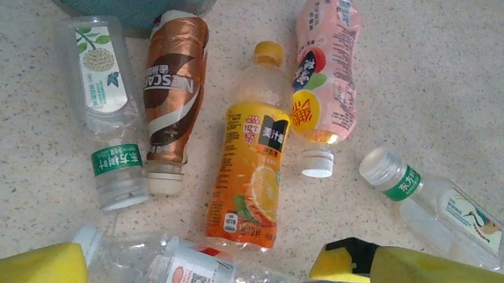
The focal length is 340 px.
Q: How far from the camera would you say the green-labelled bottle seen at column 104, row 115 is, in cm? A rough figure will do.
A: 27 cm
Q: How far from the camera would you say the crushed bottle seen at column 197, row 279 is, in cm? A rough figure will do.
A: 25 cm
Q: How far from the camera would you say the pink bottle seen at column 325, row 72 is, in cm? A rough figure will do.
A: 34 cm
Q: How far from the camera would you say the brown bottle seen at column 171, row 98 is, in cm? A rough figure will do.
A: 29 cm
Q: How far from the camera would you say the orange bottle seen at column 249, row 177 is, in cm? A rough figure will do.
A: 29 cm
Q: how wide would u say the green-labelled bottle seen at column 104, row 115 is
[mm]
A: 46 mm
